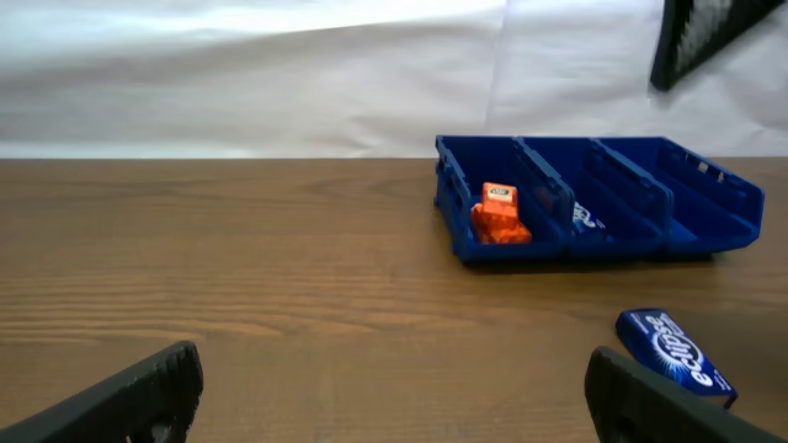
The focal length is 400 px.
Still short of the blue pack near <666, 351> after the jaws advance 3.3 inches straight ahead?
A) No
B) Yes
B
How far left/right must the TCP travel to sit in line with the blue pack near <666, 351>?
A) 8 inches to the right
B) 8 inches to the left
A
